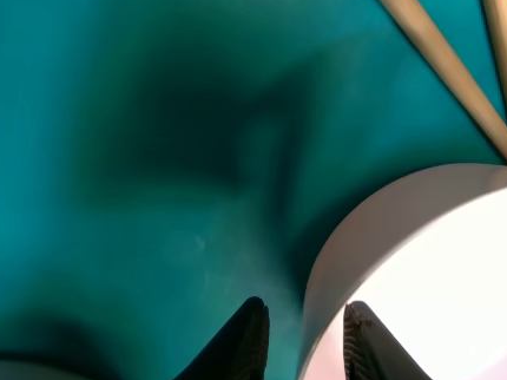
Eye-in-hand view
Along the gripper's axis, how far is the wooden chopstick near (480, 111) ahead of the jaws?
4.7 cm
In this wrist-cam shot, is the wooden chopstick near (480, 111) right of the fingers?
yes
